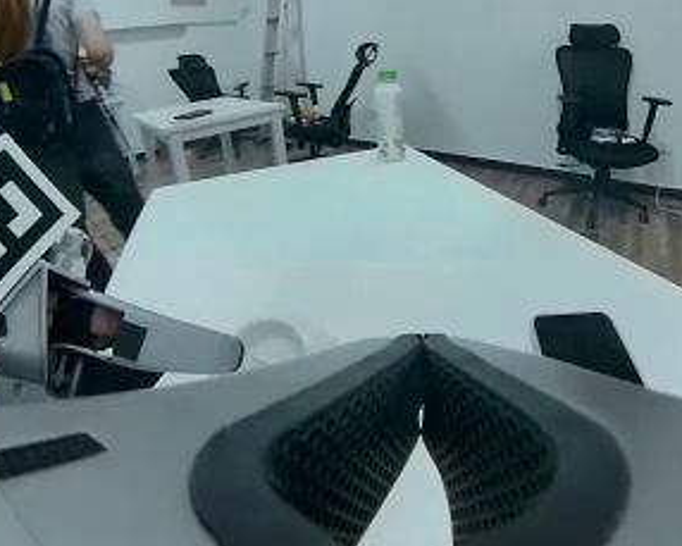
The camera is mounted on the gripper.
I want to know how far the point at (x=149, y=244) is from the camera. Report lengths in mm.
From where the picture was taken, the point at (x=149, y=244) is about 575 millimetres away.
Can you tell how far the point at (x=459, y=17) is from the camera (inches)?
Measured from the camera, the point at (x=459, y=17) is 84 inches away.
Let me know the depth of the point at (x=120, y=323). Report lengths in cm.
The point at (x=120, y=323) sits 22 centimetres from the camera.
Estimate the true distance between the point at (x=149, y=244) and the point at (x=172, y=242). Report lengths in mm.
Straight-line distance, the point at (x=149, y=244) to the point at (x=172, y=242): 40 millimetres.
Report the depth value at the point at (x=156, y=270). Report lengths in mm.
Looking through the camera, the point at (x=156, y=270) is about 516 millimetres away.
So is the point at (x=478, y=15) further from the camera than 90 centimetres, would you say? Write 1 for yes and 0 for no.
1
